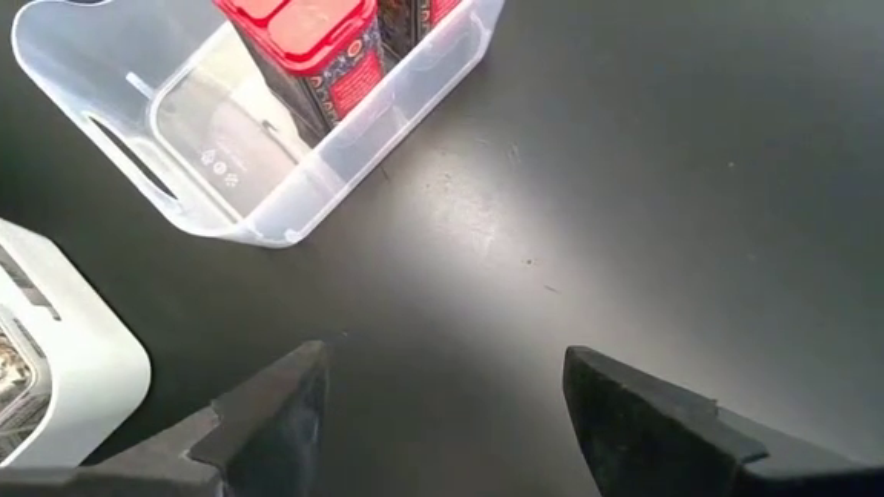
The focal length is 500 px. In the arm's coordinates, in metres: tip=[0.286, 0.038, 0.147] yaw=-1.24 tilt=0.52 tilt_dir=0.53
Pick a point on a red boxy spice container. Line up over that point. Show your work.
Red boxy spice container: at (312, 40)
Going straight down, the gripper lands at: (455, 356)
Error right in the image ≈ -0.051 m
Error up in the image ≈ 0.118 m
Image right, in the arm's axes = (cos(yaw), sin(yaw)) = (cos(-1.24), sin(-1.24)) = (0.325, -0.946)
Image up, in the arm's axes = (-sin(yaw), cos(yaw)) = (0.946, 0.325)
Move = error right · image right + error up · image up = -0.051 · (0.325, -0.946) + 0.118 · (0.946, 0.325) = (0.095, 0.087) m
Goal = tip + move = (0.286, 0.038) + (0.095, 0.087) = (0.381, 0.125) m
Distance to move = √(0.095² + 0.087²) = 0.129 m
Lined up to begin with (within 0.02 m)? 0.129 ≥ 0.02, so no
